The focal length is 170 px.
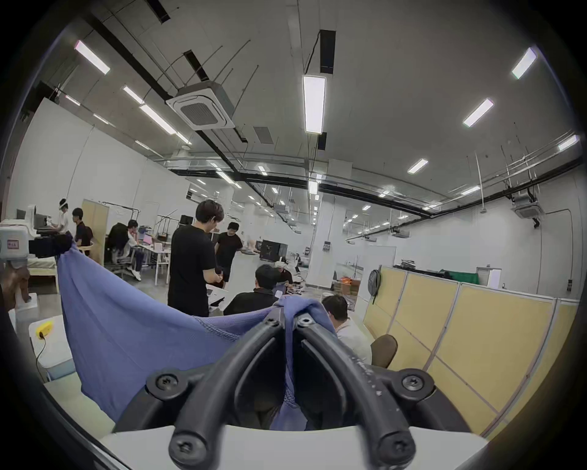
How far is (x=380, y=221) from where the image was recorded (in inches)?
295.67

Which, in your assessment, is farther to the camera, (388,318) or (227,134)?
(227,134)

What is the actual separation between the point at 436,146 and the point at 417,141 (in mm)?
661

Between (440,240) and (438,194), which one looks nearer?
(440,240)

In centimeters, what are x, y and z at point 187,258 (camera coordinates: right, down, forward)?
(-78.1, 16.8, 112.3)

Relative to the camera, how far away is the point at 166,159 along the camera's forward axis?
6.186 meters

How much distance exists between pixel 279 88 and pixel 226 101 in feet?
6.979

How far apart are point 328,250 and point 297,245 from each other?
1.858 m

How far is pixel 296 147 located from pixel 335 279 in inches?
209.46

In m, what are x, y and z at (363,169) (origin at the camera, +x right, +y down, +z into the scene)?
(2.947, -2.815, 6.646)

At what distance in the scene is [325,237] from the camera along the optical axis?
635.7 centimetres

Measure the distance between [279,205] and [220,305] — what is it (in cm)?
649.0

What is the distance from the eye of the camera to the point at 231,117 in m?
2.441

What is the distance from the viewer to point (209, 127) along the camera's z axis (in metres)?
2.608

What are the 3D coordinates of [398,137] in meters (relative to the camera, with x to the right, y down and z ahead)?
(3.227, -3.028, 4.161)

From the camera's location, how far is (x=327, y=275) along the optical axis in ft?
20.271

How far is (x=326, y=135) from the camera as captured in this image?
16.986 feet

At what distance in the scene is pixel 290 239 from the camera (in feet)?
25.889

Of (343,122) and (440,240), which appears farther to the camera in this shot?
(440,240)

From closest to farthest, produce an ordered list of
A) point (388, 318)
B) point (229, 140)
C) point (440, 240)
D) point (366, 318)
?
point (388, 318), point (366, 318), point (440, 240), point (229, 140)

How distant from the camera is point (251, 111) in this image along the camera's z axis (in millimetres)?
4432

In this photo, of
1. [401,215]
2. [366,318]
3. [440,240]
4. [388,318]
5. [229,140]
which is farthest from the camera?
[401,215]

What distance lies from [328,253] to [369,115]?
187.18 inches
